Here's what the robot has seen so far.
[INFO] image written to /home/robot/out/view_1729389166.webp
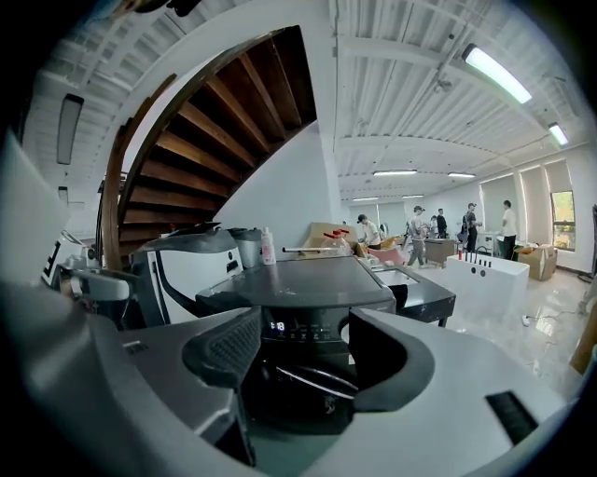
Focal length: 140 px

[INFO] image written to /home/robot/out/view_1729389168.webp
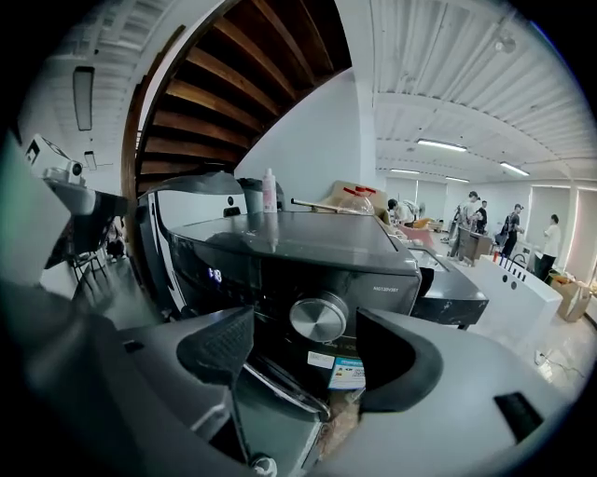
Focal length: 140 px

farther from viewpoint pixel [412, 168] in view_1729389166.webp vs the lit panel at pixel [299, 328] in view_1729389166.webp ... pixel [412, 168] in view_1729389166.webp
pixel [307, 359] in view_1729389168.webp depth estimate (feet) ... 0.6
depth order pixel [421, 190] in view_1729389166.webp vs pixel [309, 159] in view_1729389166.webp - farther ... pixel [421, 190] in view_1729389166.webp
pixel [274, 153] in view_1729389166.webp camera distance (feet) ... 5.6
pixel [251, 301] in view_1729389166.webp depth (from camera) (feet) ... 1.2
